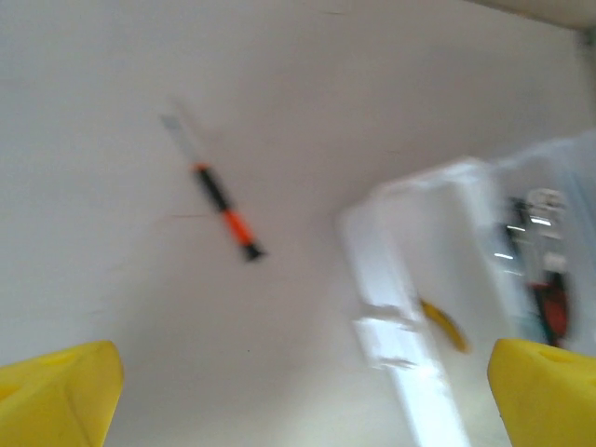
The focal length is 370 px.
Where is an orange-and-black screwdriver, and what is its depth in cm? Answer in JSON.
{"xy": [203, 172], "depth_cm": 30.8}
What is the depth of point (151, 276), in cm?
28.4
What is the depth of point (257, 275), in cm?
31.8
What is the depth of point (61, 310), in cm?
25.6
